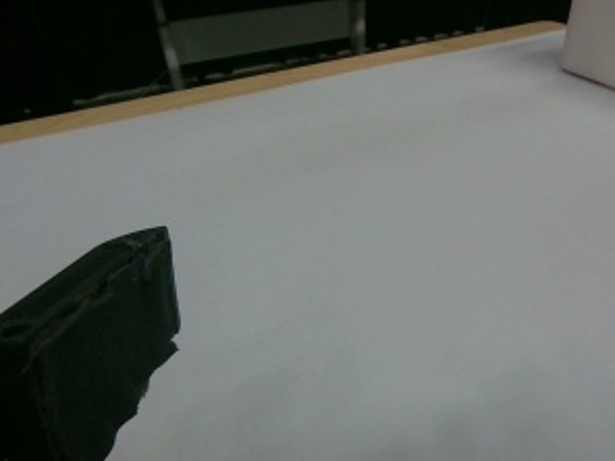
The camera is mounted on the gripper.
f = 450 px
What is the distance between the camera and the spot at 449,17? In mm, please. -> Estimated at 2442 mm.
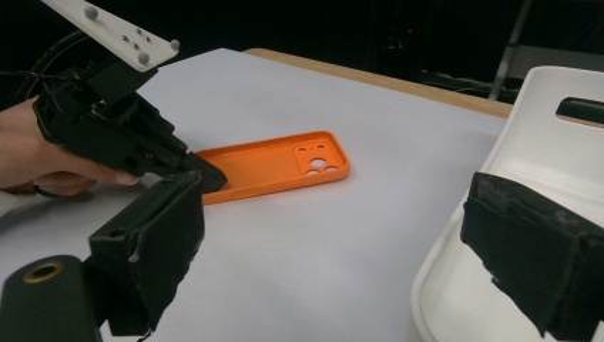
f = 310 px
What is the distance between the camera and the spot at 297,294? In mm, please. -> Estimated at 200 mm.
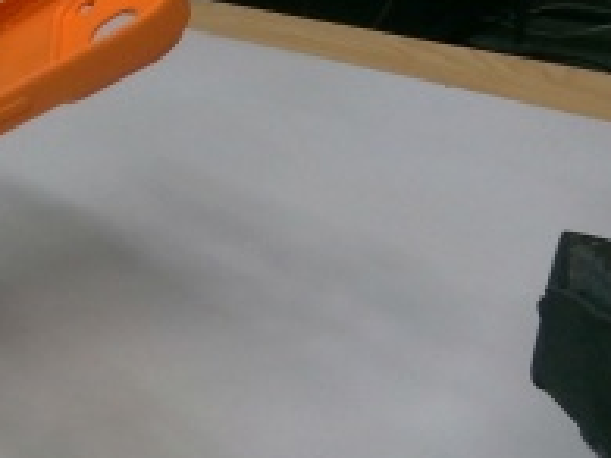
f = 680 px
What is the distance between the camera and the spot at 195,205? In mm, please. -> Estimated at 363 mm.
